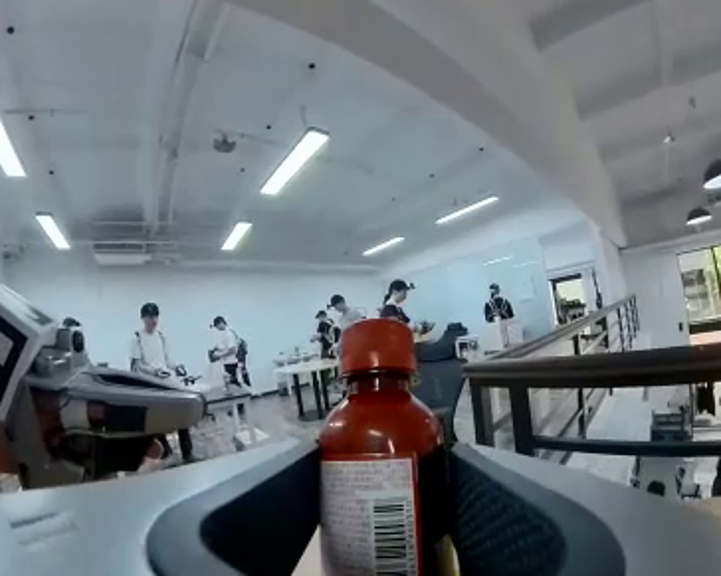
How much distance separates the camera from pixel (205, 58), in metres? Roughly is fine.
2.06

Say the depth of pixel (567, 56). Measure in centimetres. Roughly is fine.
242

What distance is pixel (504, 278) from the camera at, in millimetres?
5265

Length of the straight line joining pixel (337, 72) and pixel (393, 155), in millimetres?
1878

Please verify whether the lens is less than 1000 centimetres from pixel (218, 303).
yes

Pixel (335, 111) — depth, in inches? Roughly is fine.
133

